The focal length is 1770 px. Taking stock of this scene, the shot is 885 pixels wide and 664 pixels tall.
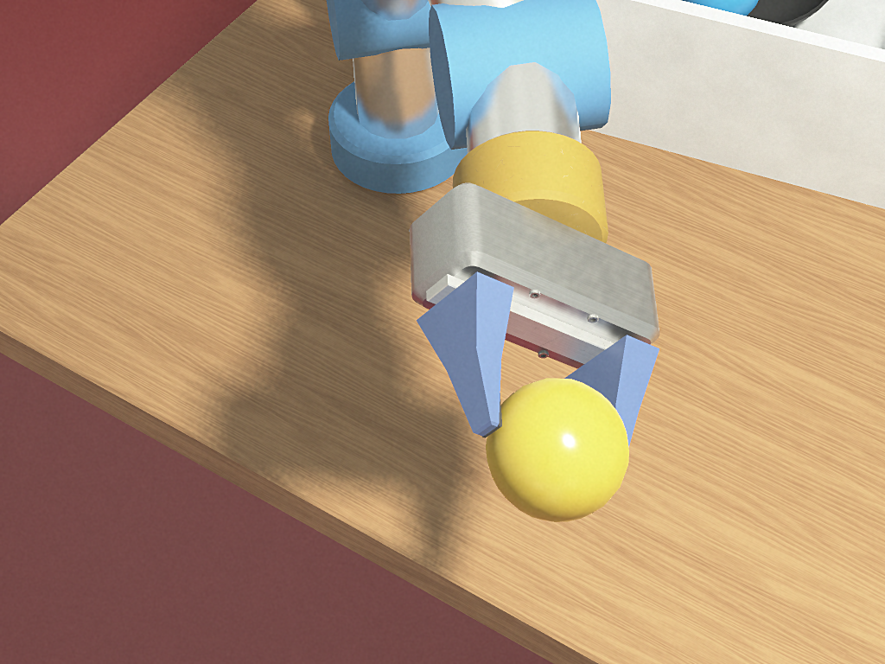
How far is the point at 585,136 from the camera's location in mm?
1223

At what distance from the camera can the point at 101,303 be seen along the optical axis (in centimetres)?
113.2

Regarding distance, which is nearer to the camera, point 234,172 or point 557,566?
point 557,566

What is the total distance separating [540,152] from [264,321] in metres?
0.354

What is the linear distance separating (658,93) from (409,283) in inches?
8.36

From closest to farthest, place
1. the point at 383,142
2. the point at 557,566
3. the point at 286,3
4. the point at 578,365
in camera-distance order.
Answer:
1. the point at 578,365
2. the point at 557,566
3. the point at 383,142
4. the point at 286,3

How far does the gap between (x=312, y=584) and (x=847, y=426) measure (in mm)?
1093

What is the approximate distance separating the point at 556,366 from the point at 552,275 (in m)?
0.309

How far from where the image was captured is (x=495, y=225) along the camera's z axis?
77.7 cm

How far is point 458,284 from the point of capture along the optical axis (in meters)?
0.766

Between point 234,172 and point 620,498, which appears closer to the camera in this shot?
point 620,498

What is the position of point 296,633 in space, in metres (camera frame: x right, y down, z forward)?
(-0.165, 0.341, 2.003)

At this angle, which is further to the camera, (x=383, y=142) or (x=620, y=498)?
(x=383, y=142)

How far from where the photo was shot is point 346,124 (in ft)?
3.890

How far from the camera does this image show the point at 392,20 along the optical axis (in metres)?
1.090

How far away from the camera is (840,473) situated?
103.1 centimetres

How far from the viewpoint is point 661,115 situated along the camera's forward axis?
3.906 feet

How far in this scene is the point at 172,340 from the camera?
1.110m

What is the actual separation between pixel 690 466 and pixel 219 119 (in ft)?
1.414

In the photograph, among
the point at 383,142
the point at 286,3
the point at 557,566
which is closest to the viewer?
the point at 557,566

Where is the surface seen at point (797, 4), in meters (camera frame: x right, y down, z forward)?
(0.260, -0.239, 1.295)

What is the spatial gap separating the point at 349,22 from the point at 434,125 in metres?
0.121

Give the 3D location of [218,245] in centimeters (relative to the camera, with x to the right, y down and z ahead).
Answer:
(-14.7, -5.7, 116.3)
